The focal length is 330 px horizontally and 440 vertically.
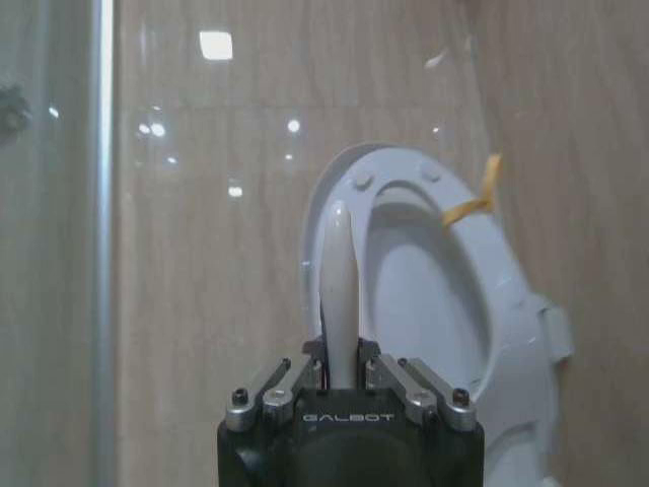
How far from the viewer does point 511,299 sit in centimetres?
52.3

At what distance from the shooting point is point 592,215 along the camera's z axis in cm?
74.9

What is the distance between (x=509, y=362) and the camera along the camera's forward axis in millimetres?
490

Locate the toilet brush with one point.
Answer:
(339, 294)

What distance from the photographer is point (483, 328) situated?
560mm

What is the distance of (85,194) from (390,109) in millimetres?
811

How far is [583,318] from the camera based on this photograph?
2.575ft

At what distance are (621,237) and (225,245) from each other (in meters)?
0.88

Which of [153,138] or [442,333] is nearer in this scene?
[442,333]

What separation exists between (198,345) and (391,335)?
425 mm

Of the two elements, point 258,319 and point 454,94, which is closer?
point 258,319

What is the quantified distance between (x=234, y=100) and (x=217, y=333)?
0.47 metres

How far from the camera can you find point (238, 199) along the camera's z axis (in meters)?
0.82

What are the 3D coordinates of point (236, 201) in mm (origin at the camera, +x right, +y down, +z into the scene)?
(-227, -89, 822)

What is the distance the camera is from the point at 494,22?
1.02 m

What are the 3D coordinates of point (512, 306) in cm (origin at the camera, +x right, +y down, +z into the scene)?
(29.6, 7.0, 51.9)

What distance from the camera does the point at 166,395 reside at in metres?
0.68

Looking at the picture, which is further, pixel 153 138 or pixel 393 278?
pixel 153 138
